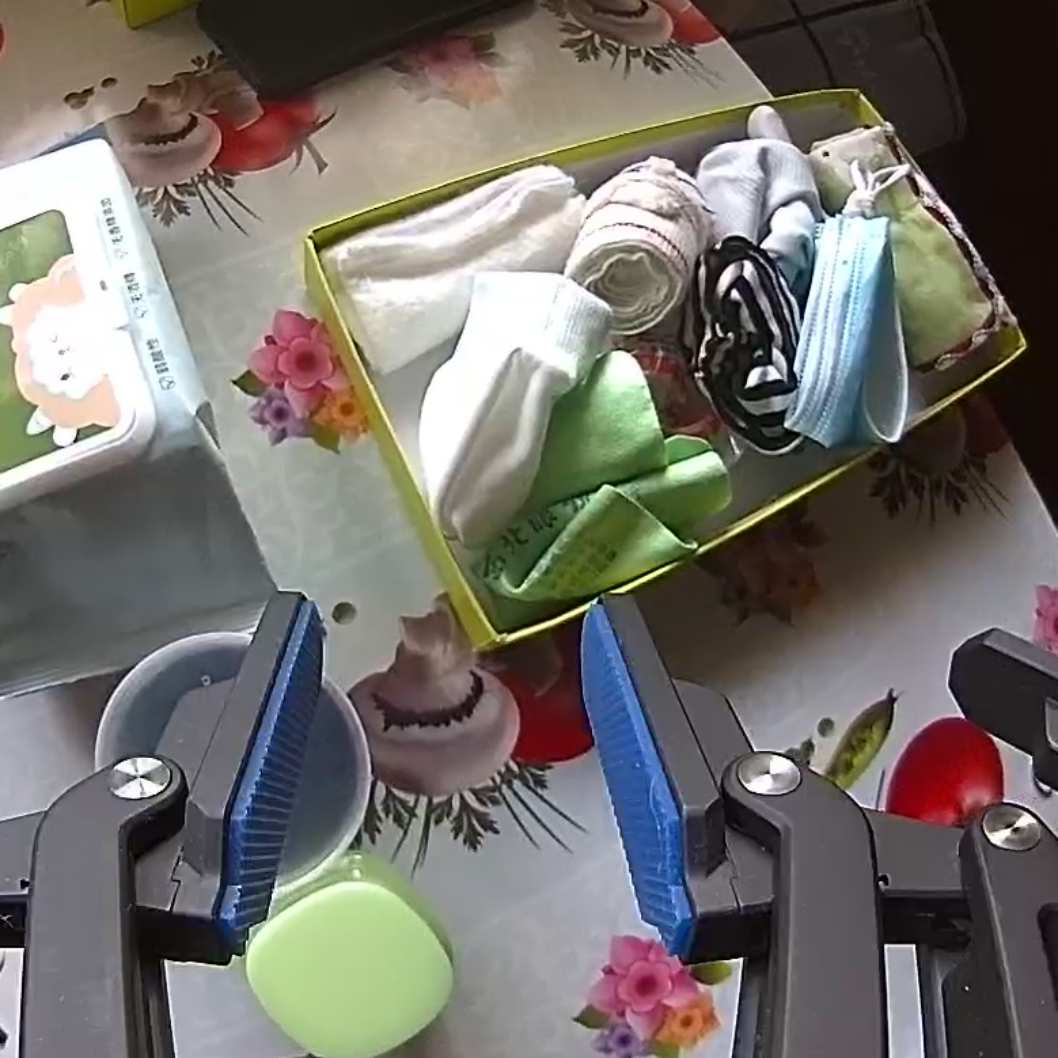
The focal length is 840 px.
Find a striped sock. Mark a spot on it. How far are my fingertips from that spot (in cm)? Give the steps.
Where the fingertips would meet: at (442, 623), depth: about 13.1 cm
Striped sock: at (750, 337), depth: about 27.8 cm
Ahead = object depth - fingertip depth = 27.8 - 13.1 = 14.7 cm
Right of the fingertips: about 10.7 cm
Down from the fingertips: about -5.9 cm
Straight-line distance = sqrt(ahead^2 + right^2 + down^2) = sqrt(14.7^2 + 10.7^2 + (-5.9)^2) = 19.1 cm
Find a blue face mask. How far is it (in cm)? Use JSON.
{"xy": [852, 323], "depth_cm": 26.7}
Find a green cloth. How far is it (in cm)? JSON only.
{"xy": [614, 486], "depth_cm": 25.1}
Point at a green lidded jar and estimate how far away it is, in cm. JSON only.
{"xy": [349, 969], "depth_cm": 17.4}
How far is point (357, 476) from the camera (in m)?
0.287
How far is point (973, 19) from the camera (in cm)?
76.7
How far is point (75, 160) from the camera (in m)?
0.252
